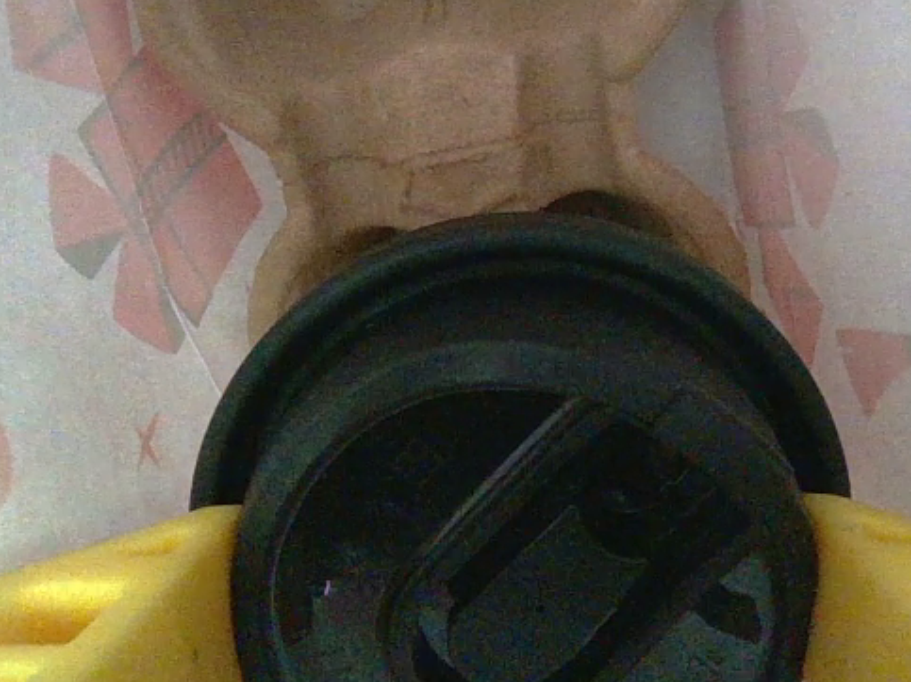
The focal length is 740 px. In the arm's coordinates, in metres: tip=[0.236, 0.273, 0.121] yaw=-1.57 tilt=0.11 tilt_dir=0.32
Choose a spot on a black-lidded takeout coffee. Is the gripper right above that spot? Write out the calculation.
Black-lidded takeout coffee: at (521, 471)
Going straight down, the gripper lands at: (520, 543)
Offset right in the picture ≈ 0.000 m
Offset up in the picture ≈ 0.017 m
Picture right, in the arm's axes = (cos(yaw), sin(yaw)) = (cos(-1.57), sin(-1.57)) = (0.001, -1.000)
Picture up, in the arm's axes = (-sin(yaw), cos(yaw)) = (1.000, 0.001)
Move = offset right · picture right + offset up · picture up = 0.000 · (0.001, -1.000) + 0.017 · (1.000, 0.001) = (0.017, 0.000) m
New position = tip + move = (0.236, 0.273) + (0.017, 0.000) = (0.253, 0.273) m
Length of the move = √(0.017² + 0.000²) = 0.017 m
Lined up (within 0.02 m)? 0.017 < 0.02, so yes
